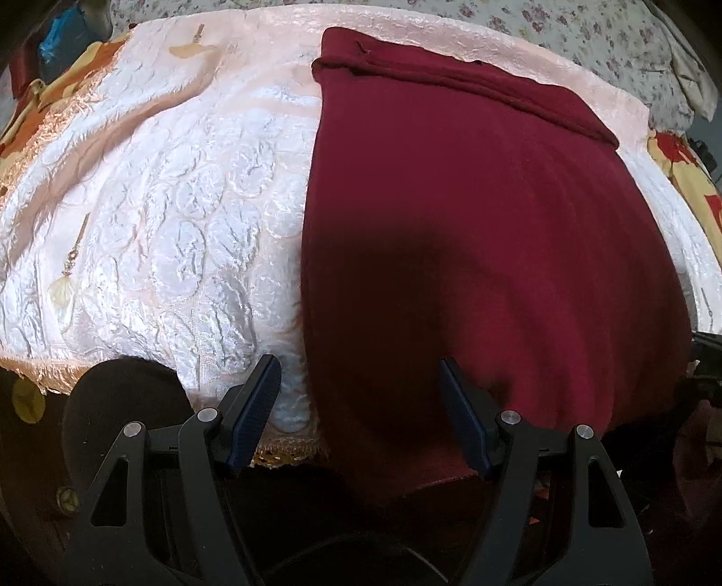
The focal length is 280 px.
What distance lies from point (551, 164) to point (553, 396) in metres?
0.174

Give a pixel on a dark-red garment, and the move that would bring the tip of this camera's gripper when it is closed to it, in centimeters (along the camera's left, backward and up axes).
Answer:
(474,235), offset (-6.1, -0.2, 6.6)

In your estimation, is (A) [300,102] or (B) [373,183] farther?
(A) [300,102]

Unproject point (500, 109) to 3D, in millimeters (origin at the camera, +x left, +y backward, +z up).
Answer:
(-135, -194, 176)

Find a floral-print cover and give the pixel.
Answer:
(600,35)

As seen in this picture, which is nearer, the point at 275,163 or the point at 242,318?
the point at 242,318

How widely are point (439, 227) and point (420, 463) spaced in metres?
0.111

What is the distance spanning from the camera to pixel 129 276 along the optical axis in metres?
0.110

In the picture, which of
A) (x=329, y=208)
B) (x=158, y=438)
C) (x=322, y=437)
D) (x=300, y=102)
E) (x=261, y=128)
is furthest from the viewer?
(x=300, y=102)

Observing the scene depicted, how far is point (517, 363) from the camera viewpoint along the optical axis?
0.371ft

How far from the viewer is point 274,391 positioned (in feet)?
0.329

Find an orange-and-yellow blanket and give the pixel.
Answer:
(681,171)

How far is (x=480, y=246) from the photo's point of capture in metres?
0.130

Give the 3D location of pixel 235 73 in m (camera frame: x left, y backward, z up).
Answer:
(0.160, -0.250, 0.291)

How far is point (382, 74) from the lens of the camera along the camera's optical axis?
19.6 cm

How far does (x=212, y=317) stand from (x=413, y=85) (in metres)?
0.243

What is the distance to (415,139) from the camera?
15.4cm

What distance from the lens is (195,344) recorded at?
0.099 metres

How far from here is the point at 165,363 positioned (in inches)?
4.51

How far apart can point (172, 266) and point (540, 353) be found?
18.0cm
